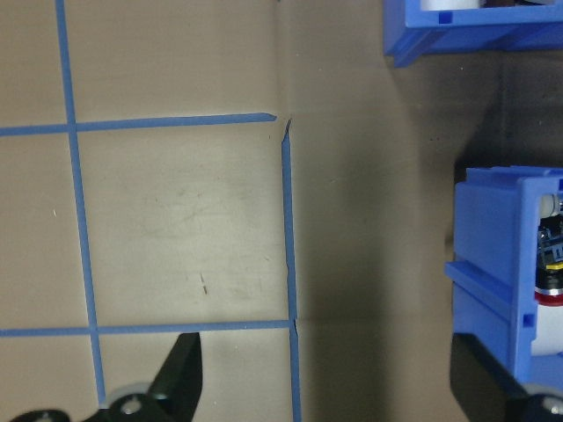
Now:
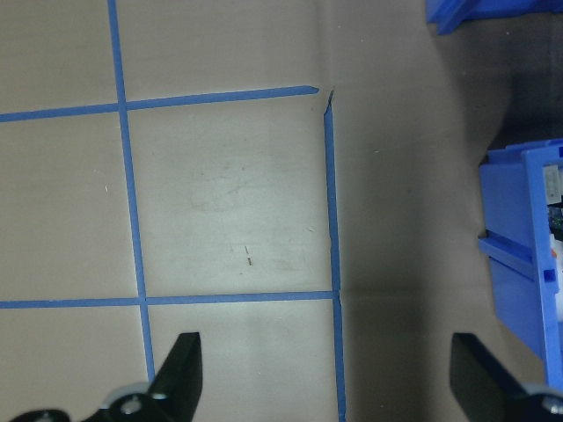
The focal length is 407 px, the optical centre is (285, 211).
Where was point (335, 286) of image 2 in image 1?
[292, 315]
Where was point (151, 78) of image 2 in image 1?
[103, 100]
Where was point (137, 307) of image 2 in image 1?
[88, 337]
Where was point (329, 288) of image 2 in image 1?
[285, 317]
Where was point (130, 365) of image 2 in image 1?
[79, 396]
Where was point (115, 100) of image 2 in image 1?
[64, 121]
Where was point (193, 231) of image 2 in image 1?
[146, 259]
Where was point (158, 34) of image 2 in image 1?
[111, 55]
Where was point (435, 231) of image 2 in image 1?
[391, 261]
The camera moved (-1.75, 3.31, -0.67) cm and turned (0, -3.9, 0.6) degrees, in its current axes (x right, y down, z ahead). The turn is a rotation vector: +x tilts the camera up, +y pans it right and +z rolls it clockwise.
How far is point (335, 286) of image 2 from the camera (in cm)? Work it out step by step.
Same point in image 1: (292, 315)
Lens distortion: small
Without the rotation = (292, 315) rotated by (0, 3.9, -0.6) degrees = (321, 315)
Disparity in y = 315 - 286 = 29 px
Pixels from centre = 315 - 211 = 104 px
Depth = (focal length * move down - pixels from centre * move ahead) / disparity = (407 * 3.31 - 104 * (-0.67)) / 29 = (1347.17 - (-69.68)) / 29 = 1416.85 / 29 = 48.9 cm
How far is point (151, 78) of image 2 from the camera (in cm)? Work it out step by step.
Same point in image 1: (103, 100)
Lens distortion: small
Without the rotation = (103, 100) rotated by (0, 3.9, -0.6) degrees = (134, 105)
Disparity in y = 105 - 78 = 27 px
Pixels from centre = 105 - 211 = -106 px
Depth = (focal length * move down - pixels from centre * move ahead) / disparity = (407 * 3.31 - (-106) * (-0.67)) / 27 = (1347.17 - 71.02) / 27 = 1276.15 / 27 = 47.3 cm
